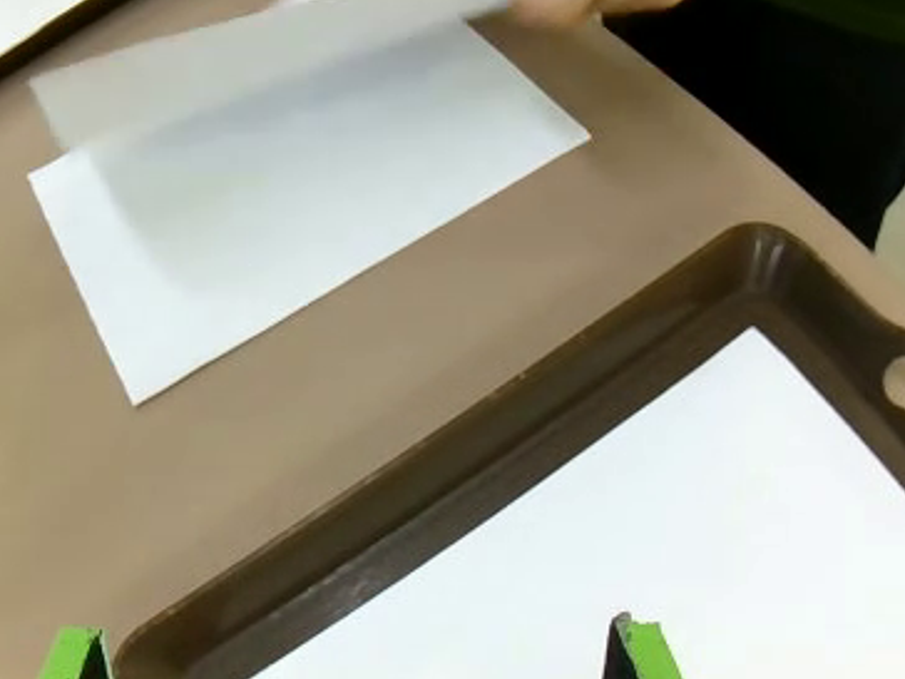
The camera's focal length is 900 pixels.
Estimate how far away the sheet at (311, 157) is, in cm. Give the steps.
Actual size ≈ 29.0 cm
Edges: (82, 291), (493, 52)
Size in pixels = √((493 − 82)² + (291 − 52)²) = 475 px
Distance = focal length × actual size ÷ size in pixels = 900 × 29.0 ÷ 475 = 54.9 cm
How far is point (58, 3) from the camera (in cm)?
65.7
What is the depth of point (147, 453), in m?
0.454
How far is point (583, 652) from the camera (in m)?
0.355
